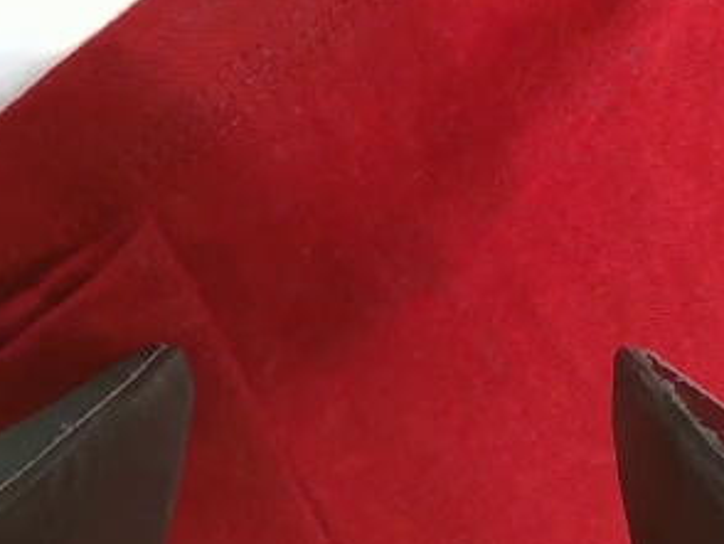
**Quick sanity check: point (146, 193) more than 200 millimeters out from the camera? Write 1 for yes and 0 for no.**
0

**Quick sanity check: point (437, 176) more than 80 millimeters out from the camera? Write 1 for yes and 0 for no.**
1

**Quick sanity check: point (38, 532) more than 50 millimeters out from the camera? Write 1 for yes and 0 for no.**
1

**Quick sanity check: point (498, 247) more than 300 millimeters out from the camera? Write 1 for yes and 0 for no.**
0

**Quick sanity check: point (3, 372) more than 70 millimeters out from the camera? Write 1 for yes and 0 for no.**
1

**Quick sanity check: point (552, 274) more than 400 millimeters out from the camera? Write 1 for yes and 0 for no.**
0

